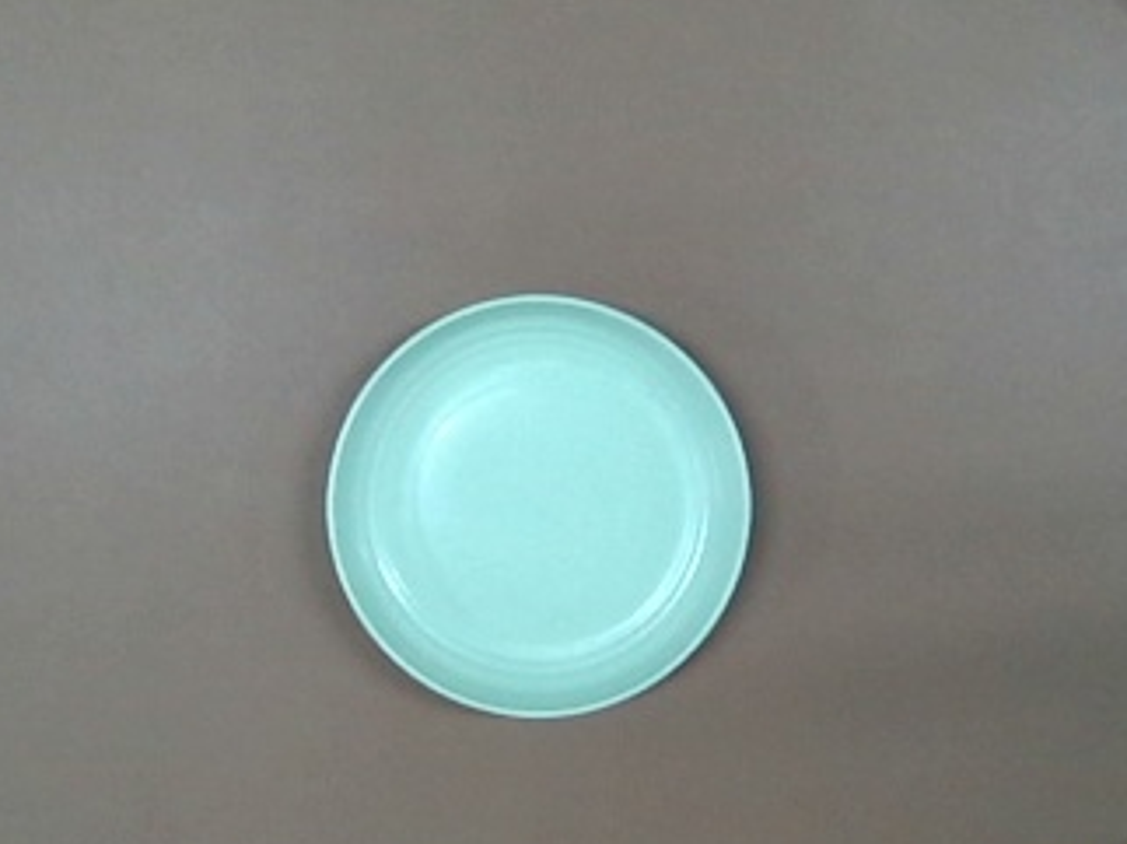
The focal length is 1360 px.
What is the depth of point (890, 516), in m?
0.67
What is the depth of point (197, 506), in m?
0.67
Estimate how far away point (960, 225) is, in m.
0.66
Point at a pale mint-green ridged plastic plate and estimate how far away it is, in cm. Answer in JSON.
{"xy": [537, 509], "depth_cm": 66.4}
